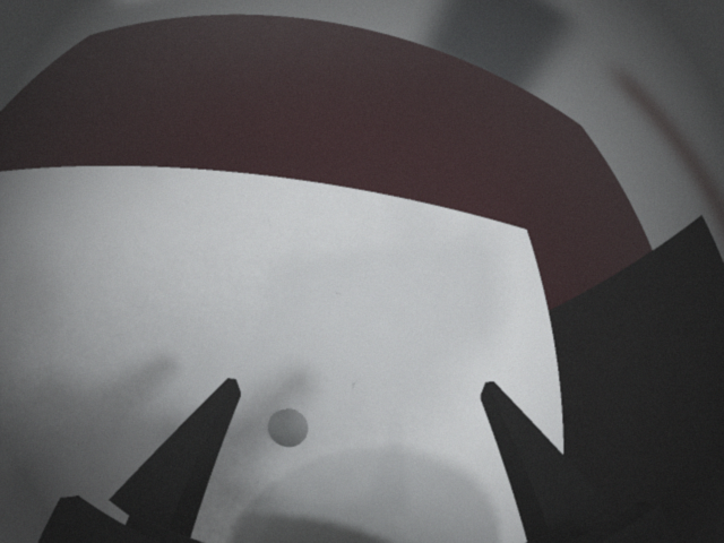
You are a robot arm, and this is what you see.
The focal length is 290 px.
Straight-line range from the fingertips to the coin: 7.2 cm.
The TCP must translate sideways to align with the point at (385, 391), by 1.5 cm to the right.
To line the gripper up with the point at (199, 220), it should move 12.3 cm to the left and 4.5 cm up.
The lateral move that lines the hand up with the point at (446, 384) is 5.9 cm to the right.
